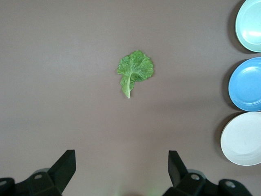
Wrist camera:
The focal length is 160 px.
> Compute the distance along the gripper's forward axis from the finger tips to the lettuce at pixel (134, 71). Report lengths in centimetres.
41.8
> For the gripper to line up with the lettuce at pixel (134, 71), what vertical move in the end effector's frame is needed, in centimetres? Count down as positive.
-12.7
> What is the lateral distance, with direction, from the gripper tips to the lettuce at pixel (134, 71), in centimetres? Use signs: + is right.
2.0
